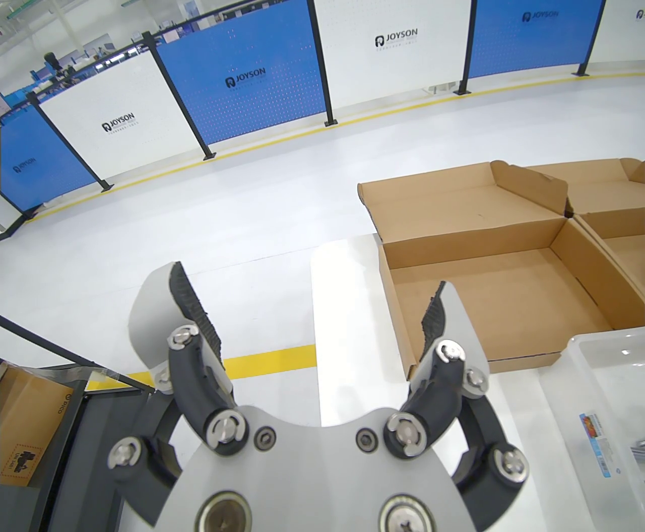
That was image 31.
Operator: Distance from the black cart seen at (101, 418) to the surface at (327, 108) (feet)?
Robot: They're about 9.2 ft apart.
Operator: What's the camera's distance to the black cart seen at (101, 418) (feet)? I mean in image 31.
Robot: About 2.4 ft from the camera.
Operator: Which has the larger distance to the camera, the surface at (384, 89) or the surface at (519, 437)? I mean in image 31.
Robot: The surface at (384, 89) sits farther back.
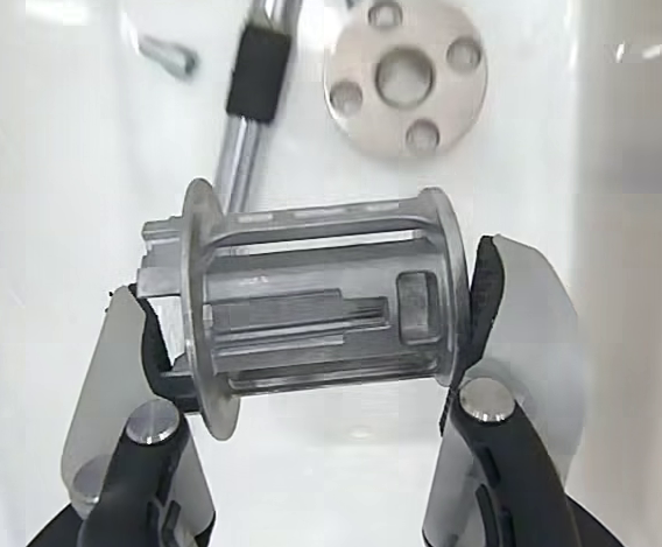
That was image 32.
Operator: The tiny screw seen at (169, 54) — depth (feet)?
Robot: Roughly 0.7 ft.
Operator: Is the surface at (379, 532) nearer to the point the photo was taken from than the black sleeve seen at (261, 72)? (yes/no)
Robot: no
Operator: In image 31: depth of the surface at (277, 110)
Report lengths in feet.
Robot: It's roughly 7.8 ft from the lens.
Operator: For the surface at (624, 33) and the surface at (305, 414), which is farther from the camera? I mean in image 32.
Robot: The surface at (305, 414), by depth.
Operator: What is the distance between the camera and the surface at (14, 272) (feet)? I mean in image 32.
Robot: Roughly 0.8 ft from the viewpoint.
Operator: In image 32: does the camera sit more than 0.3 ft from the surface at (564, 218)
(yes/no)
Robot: yes
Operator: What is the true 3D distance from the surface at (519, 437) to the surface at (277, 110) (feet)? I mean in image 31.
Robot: ~9.3 ft
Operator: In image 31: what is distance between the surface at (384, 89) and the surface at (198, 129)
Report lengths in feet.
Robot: My estimate is 6.3 ft.
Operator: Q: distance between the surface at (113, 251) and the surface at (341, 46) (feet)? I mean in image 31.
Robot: I'd say 8.5 ft.
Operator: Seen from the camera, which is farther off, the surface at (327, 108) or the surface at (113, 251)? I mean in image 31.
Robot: The surface at (327, 108) is deeper.
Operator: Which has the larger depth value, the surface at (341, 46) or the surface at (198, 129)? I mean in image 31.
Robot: The surface at (198, 129) sits farther back.
